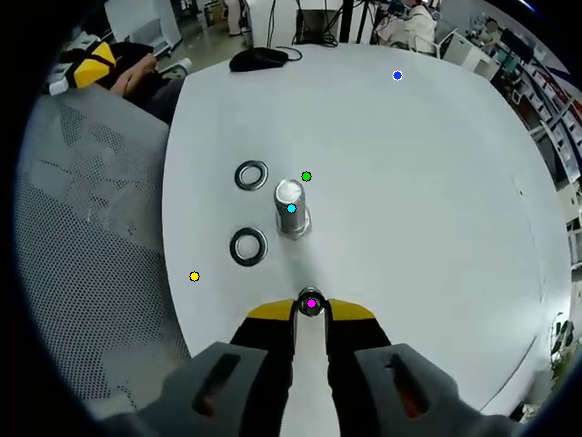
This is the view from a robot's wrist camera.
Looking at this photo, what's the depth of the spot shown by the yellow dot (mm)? Roughly 159 millimeters
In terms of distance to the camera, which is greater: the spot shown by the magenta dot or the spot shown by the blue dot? The spot shown by the blue dot
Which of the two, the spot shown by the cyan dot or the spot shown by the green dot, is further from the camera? The spot shown by the green dot
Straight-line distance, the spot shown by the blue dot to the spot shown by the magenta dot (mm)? Roughly 419 millimeters
